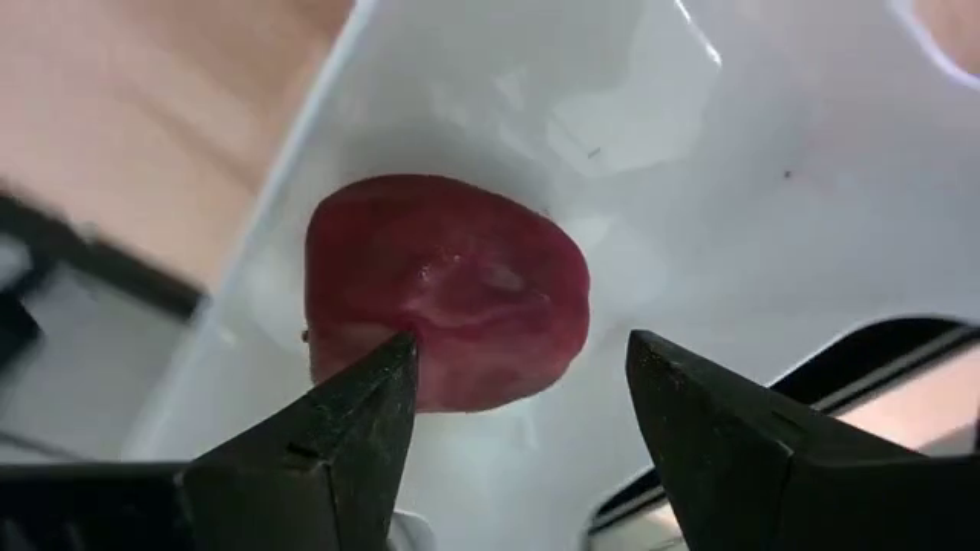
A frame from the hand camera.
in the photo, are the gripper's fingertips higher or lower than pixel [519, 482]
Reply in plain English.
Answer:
In the photo, the gripper's fingertips appear higher than pixel [519, 482].
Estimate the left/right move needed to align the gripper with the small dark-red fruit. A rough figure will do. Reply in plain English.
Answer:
About 2 cm left.
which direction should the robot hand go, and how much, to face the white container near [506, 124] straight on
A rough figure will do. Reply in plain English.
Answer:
Shift 0 cm left and 4 cm up.
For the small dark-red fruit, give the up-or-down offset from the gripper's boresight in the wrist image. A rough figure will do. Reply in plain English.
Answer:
A correction of 1 cm up.
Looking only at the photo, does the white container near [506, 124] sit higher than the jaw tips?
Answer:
Yes.
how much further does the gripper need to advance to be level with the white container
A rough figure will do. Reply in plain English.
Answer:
It's 6 cm.
